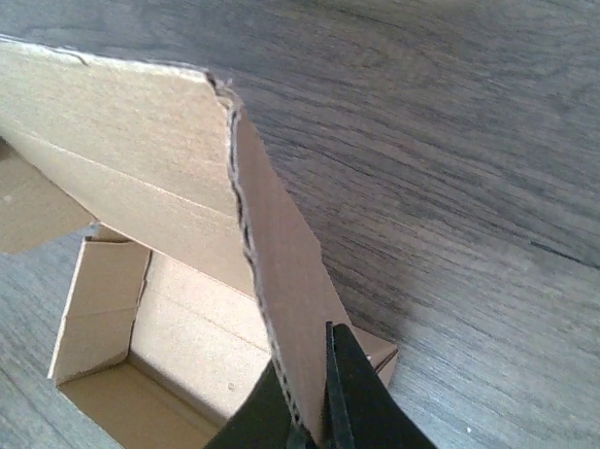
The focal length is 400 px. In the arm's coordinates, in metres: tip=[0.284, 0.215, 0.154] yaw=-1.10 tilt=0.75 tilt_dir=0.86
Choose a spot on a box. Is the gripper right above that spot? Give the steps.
Box: pixel (202, 284)
Going straight down, the gripper lands at: (402, 322)
Gap right in the image ≈ -0.130 m
Gap up in the image ≈ 0.021 m
Image right, in the arm's axes = (cos(yaw), sin(yaw)) = (cos(-1.10), sin(-1.10)) = (0.454, -0.891)
Image up, in the arm's axes = (-sin(yaw), cos(yaw)) = (0.891, 0.454)
Move = gap right × image right + gap up × image up = -0.130 × (0.454, -0.891) + 0.021 × (0.891, 0.454) = (-0.040, 0.125) m
Target = tip + move = (0.284, 0.215) + (-0.040, 0.125) = (0.244, 0.340) m
Length of the move = √((-0.040)² + 0.125²) = 0.131 m
Lined up (within 0.02 m)? 0.131 ≥ 0.02, so no
